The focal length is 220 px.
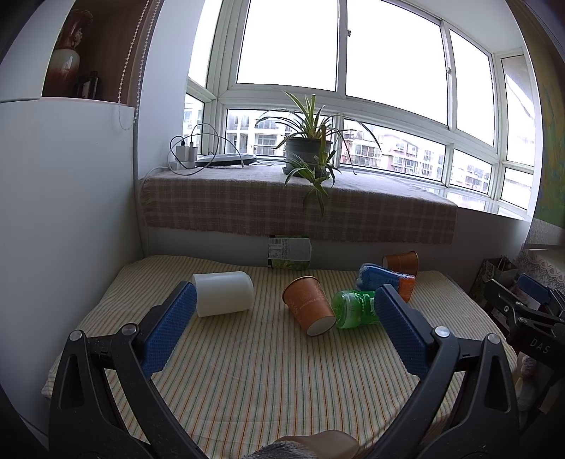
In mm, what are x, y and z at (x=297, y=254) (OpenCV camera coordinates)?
(35, 61, 488)

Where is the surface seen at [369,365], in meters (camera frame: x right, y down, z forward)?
(0.137, 0.218, 0.272)

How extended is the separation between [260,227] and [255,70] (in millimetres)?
1026

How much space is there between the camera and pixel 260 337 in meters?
0.321

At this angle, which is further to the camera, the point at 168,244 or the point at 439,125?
the point at 439,125

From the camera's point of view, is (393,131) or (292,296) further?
(393,131)

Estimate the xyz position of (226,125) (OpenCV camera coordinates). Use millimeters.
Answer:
(-312, -567, 1099)

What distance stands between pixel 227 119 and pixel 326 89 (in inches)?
23.23

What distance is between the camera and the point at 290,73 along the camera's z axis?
3.337 ft

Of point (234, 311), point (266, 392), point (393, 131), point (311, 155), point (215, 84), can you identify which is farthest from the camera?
point (393, 131)

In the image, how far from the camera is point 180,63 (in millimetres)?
530

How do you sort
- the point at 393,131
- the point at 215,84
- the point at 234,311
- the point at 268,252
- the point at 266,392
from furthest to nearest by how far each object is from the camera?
the point at 393,131 > the point at 215,84 > the point at 268,252 > the point at 234,311 > the point at 266,392

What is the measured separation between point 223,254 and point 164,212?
18.6cm

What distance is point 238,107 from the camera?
1.055 meters

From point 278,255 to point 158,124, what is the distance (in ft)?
1.693

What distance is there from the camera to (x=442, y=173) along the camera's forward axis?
1229 millimetres

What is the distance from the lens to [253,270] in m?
0.516

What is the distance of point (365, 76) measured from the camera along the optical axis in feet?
3.296

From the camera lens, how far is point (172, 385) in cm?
20.4

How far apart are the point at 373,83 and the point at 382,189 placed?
0.930 metres

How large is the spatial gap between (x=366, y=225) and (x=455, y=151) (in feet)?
4.456

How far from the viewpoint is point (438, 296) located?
1.479 ft

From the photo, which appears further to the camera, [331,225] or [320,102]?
[320,102]
